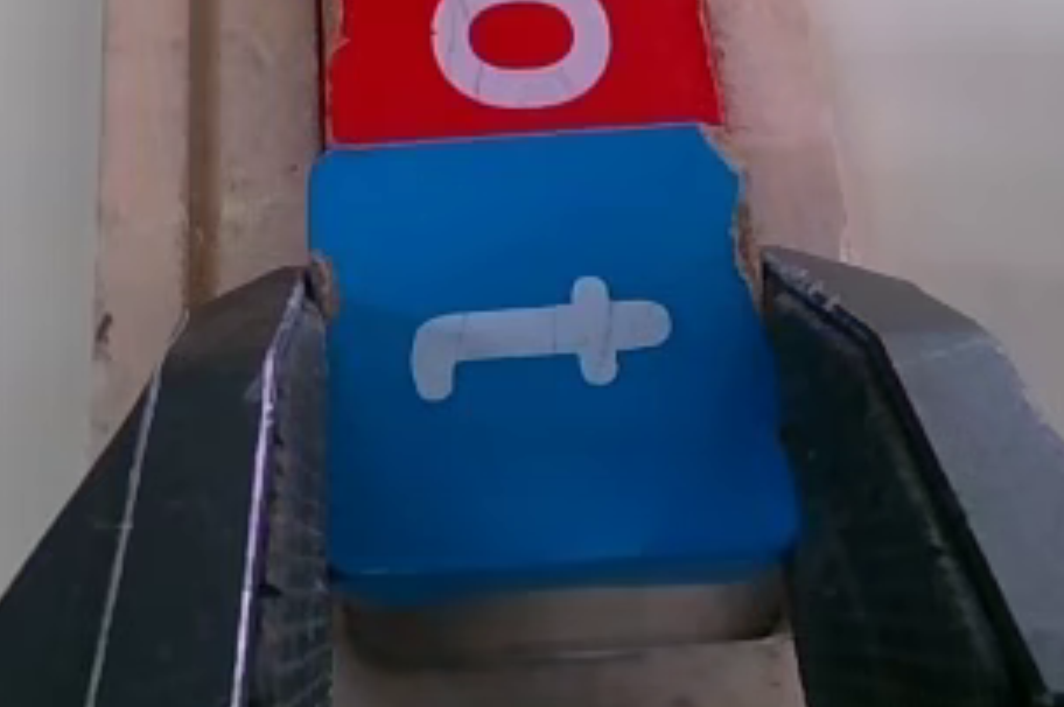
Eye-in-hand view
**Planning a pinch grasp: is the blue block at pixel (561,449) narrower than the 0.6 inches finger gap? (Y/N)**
N.

